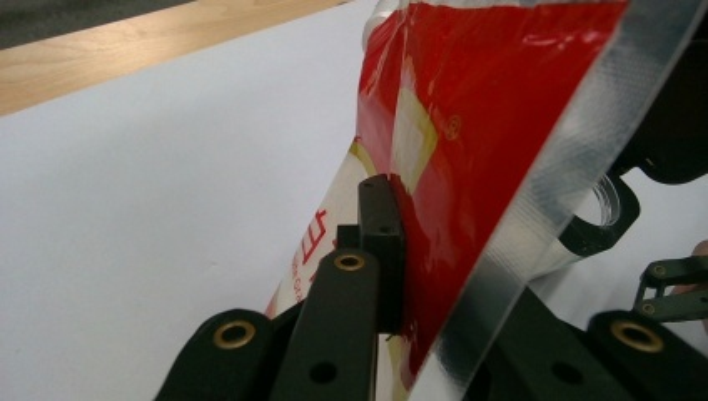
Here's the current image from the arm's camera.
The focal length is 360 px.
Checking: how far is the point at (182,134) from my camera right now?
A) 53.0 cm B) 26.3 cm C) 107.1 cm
B
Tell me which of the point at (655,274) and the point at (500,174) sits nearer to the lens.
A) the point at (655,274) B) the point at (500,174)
B
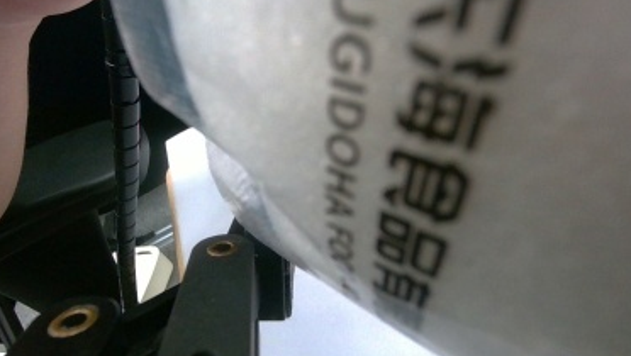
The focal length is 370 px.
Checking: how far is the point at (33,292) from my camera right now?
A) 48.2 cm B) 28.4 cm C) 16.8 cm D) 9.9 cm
B
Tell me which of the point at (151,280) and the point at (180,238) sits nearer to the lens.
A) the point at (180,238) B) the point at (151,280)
A
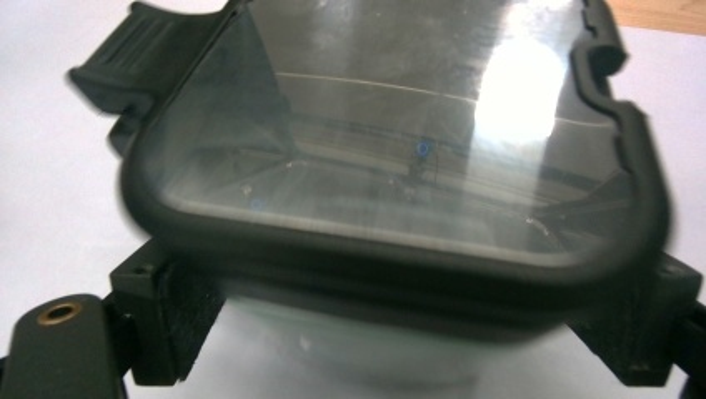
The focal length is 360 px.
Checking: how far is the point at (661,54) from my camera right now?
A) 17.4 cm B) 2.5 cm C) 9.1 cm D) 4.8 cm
A
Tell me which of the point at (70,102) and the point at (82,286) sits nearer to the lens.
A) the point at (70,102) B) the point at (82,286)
B
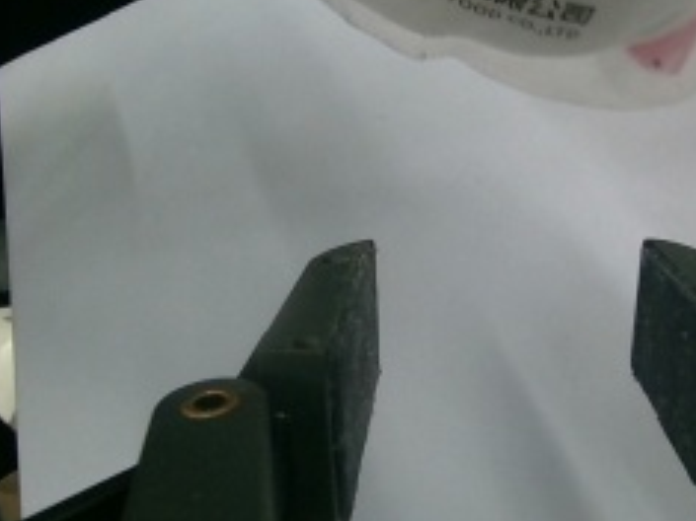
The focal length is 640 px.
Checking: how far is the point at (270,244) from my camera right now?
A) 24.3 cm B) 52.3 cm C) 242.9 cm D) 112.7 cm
A
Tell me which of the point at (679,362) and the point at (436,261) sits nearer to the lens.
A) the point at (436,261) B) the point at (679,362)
B
